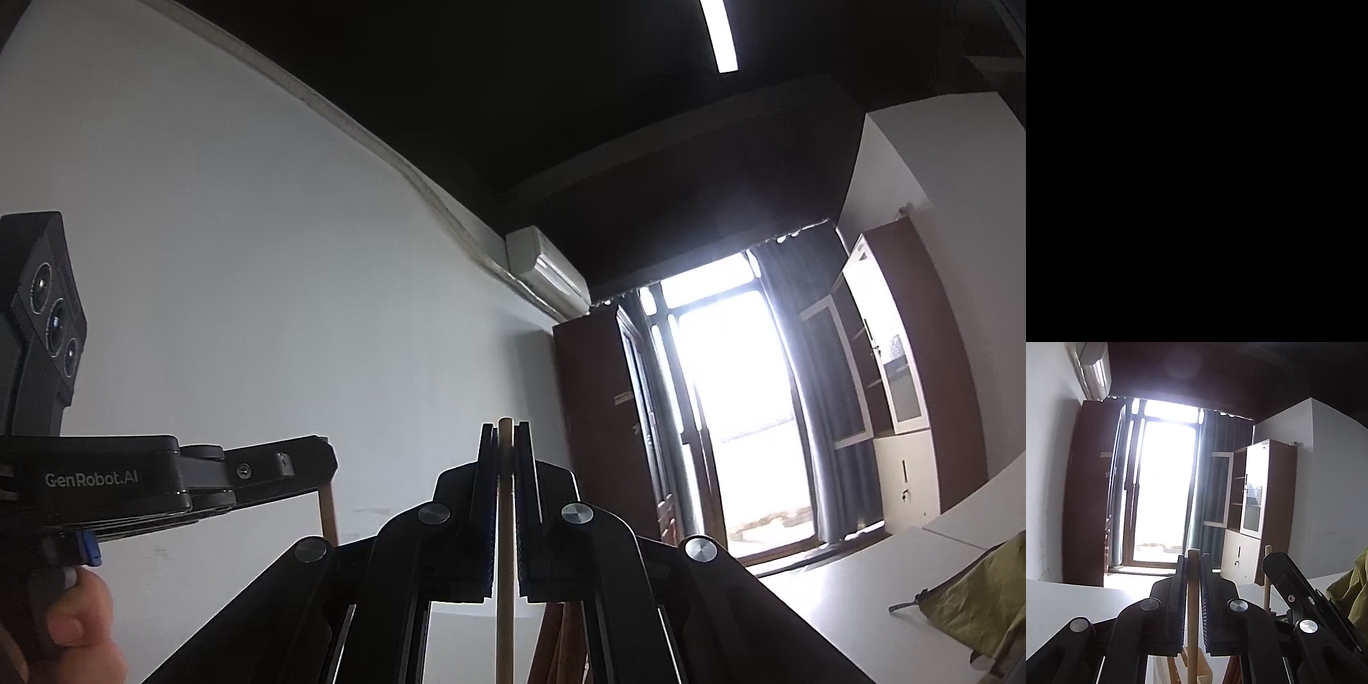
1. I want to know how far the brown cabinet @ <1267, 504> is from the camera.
Approximately 2.32 m
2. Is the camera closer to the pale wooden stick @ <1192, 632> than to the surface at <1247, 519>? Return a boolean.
True
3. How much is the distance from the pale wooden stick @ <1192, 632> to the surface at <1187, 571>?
Approximately 0.04 m
